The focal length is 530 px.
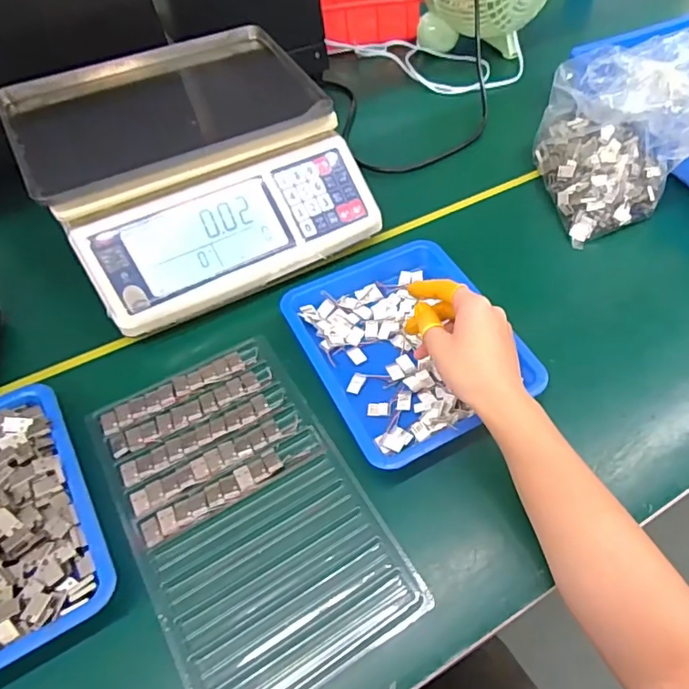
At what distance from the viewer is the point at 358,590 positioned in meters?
0.373

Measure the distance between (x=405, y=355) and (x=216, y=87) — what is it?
0.477 m

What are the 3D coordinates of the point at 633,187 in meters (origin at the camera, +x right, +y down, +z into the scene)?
(0.330, -0.177, 0.569)

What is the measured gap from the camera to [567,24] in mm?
1058

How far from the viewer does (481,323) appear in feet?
1.273

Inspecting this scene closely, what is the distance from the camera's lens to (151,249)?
0.534 metres

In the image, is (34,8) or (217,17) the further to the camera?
(217,17)

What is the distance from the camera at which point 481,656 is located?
1.626 feet

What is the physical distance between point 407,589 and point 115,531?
220 millimetres

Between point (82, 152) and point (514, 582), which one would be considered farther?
point (82, 152)

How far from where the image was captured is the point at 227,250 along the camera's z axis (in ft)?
1.809

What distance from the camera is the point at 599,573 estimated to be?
307mm

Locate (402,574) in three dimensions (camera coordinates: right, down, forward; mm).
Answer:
(45, 171, 372)

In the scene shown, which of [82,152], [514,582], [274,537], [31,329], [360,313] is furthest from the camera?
[31,329]

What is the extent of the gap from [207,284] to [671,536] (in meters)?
1.074

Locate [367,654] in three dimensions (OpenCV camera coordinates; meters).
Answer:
(0.018, 0.216, 0.349)

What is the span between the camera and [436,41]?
2.748 feet

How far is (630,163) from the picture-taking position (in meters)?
0.586

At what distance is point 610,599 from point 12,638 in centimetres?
39.5

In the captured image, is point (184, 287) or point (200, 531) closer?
point (200, 531)

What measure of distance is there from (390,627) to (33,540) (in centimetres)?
27.2

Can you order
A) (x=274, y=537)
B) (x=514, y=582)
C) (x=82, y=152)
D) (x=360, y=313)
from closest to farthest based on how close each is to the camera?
(x=514, y=582) → (x=274, y=537) → (x=360, y=313) → (x=82, y=152)

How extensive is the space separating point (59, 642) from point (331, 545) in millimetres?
187
